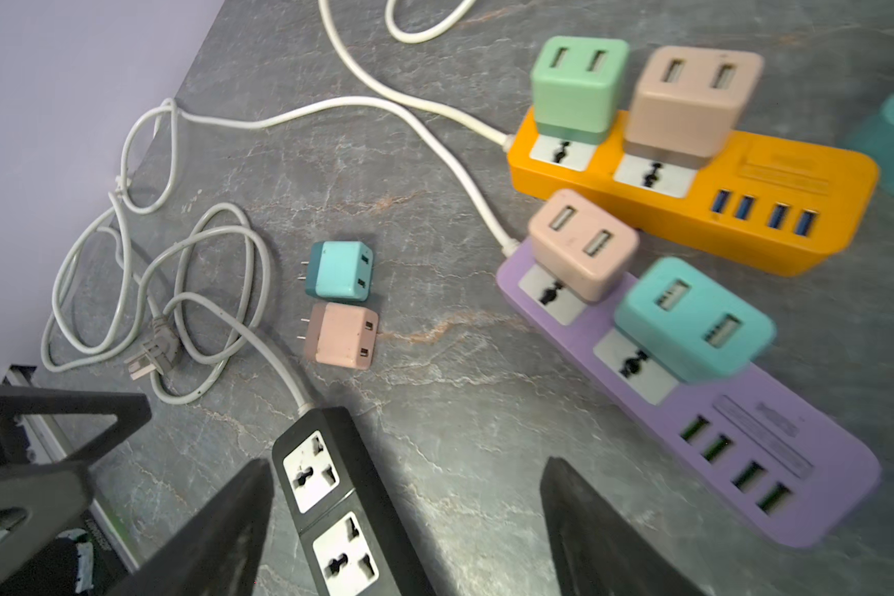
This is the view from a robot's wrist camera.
Aligning with the teal plug at (693,325). Lateral correction? Vertical correction? Answer in a sentence.
=> Depth aside, aligning with the teal plug at (693,325) needs a move of 10.5 centimetres to the right and 1.8 centimetres up.
how far r the fingers from the lilac plastic power strip at (789,468)
Answer in a sentence.
=> From the end effector fingertips to the lilac plastic power strip at (789,468) it is 16.0 centimetres.
How far is the teal plug at (693,325) beyond where the jaws currently end, along the gripper axis? Answer in a sentence.
=> Looking down the gripper's axis, the fingertips are behind the teal plug at (693,325) by 4.2 centimetres.
